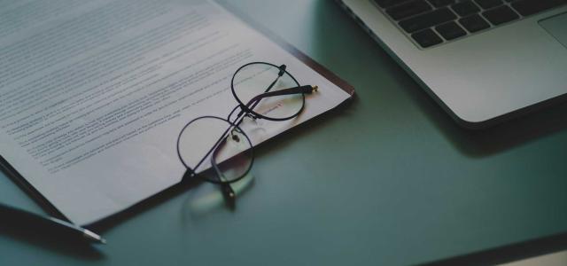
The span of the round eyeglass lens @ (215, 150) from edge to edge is 4.9 centimeters.
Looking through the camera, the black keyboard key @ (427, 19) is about 57.7 centimeters away.
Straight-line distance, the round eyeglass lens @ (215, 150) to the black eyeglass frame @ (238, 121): 3.0 centimeters.
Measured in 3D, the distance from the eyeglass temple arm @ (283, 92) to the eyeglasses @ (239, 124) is 4.0 centimeters.
